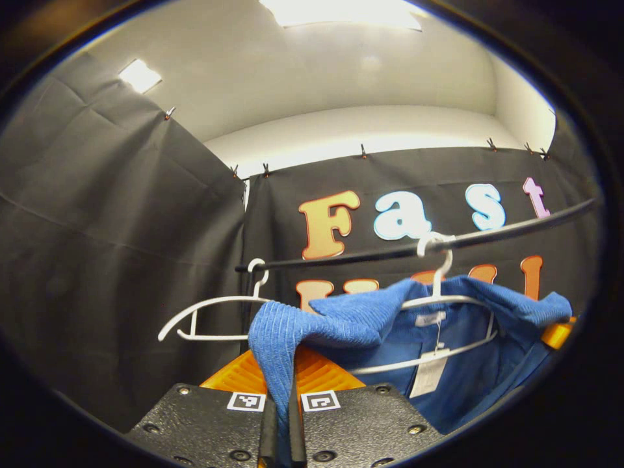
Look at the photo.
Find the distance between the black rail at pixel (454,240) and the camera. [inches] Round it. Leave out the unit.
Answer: 9
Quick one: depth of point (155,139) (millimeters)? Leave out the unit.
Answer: 524
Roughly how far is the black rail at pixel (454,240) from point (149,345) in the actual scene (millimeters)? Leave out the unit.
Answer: 783
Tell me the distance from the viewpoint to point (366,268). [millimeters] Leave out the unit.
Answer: 761
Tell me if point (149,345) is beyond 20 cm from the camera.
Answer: yep
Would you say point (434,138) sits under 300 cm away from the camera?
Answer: yep
